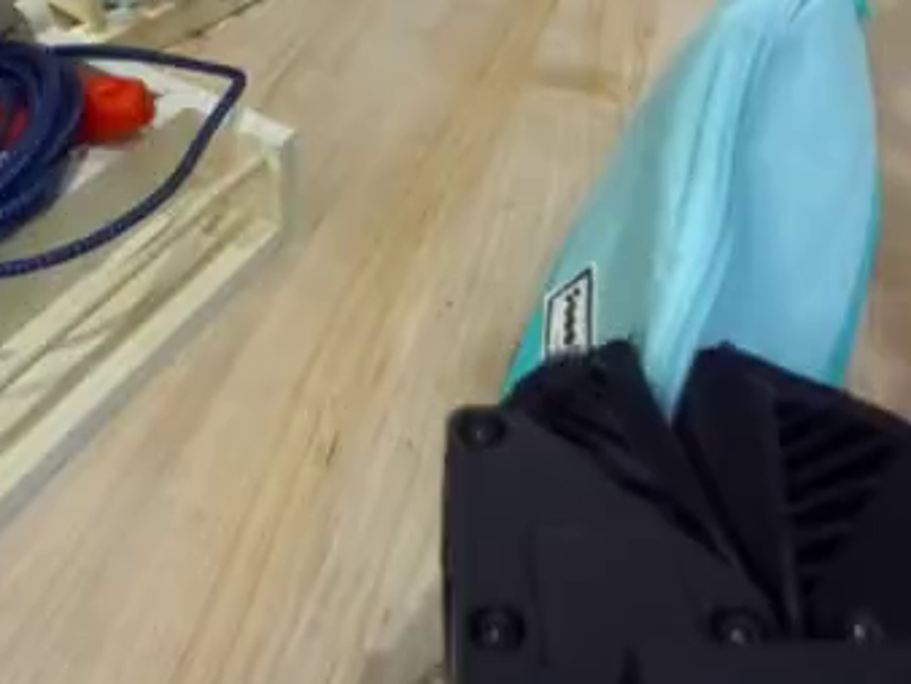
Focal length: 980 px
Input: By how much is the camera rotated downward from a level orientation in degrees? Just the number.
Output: 48
